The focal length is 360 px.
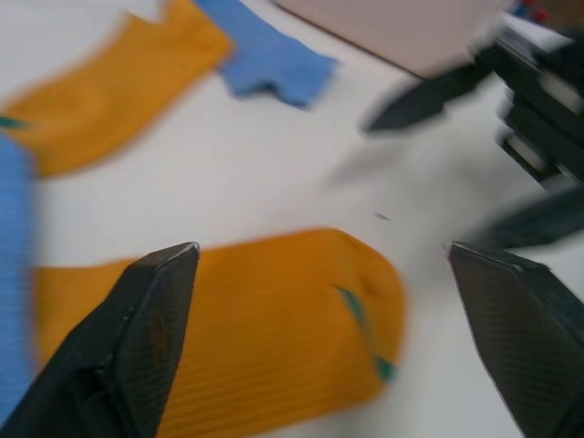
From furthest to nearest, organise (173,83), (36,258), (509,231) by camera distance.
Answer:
(173,83) → (36,258) → (509,231)

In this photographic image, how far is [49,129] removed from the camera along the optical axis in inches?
7.61

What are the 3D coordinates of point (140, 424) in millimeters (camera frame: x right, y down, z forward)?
(-26, 36, 63)

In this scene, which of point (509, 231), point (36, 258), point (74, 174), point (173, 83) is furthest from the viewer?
point (173, 83)

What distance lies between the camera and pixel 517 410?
7.1cm

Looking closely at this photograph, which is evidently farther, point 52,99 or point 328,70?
point 328,70

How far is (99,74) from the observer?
0.776ft

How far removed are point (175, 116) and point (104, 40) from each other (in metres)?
0.102

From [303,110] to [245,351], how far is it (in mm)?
174

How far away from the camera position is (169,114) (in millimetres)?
229

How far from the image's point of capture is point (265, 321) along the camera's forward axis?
14.8 centimetres

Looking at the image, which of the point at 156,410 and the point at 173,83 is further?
the point at 173,83

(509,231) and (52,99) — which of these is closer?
(509,231)

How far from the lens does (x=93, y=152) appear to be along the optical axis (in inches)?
7.65

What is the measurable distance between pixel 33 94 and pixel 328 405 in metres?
0.230

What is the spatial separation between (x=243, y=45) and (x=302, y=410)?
10.65 inches

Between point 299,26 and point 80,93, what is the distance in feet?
0.733

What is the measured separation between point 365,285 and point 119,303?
12.1cm

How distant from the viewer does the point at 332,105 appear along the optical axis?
0.267 m

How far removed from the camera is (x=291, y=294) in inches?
6.19

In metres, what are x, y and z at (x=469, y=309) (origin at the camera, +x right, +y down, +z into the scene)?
(0.045, 0.023, 0.091)

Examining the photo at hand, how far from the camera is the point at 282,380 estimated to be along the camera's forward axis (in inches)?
5.30

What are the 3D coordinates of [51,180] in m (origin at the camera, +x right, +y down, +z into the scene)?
(-0.120, -0.019, 0.180)
